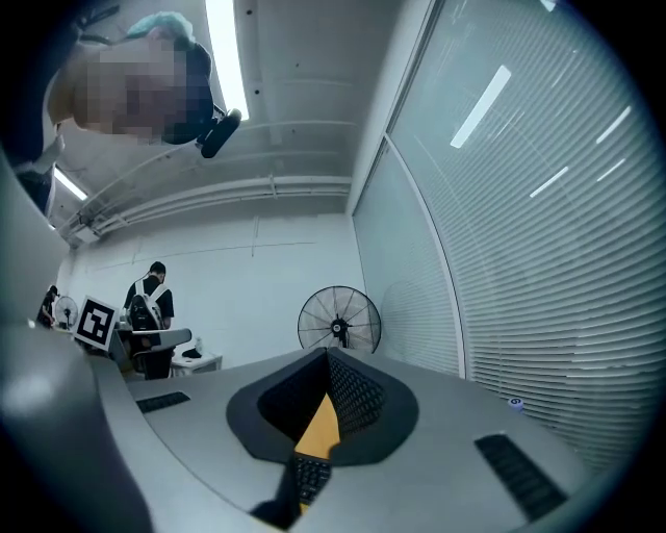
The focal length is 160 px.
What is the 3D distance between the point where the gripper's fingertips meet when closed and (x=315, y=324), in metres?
1.369

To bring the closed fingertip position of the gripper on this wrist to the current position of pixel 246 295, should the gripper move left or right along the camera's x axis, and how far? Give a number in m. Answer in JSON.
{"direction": "left", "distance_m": 0.987}

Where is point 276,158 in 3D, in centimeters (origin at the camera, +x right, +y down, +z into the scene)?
(-75.4, -143.9, 173.6)

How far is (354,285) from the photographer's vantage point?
1.776 metres

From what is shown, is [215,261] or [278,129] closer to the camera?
[278,129]

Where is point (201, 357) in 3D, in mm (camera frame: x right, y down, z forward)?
(-1377, 917, 1212)

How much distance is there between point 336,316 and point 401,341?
58.8cm

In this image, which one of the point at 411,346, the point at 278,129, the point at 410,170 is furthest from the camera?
the point at 278,129

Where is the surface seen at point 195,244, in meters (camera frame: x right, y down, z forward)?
(-1.918, -0.346, 1.743)

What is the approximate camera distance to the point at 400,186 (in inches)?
34.45

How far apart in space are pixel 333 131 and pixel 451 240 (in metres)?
1.889

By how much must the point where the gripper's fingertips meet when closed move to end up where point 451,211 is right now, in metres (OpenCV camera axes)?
(0.506, -0.298, 0.454)

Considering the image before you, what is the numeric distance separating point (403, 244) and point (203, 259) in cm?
225.2

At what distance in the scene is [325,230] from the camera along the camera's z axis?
6.562 feet

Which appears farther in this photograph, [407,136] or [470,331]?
[407,136]

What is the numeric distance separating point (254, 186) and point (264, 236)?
0.624 meters

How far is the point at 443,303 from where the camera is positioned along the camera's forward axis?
649mm

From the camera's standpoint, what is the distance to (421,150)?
0.629m

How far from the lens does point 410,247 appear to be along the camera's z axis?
872 mm

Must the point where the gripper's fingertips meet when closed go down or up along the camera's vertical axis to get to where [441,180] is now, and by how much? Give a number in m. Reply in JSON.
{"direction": "up", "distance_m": 0.451}

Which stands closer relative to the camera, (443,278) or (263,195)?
(443,278)

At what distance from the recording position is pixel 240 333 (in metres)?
1.493

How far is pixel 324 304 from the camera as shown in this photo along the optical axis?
142.6 centimetres

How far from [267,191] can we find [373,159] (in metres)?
1.238

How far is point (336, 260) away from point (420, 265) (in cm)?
116.1

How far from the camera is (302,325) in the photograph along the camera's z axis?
1395 millimetres

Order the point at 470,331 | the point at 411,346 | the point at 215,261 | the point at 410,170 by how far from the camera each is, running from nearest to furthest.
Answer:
the point at 470,331
the point at 410,170
the point at 411,346
the point at 215,261
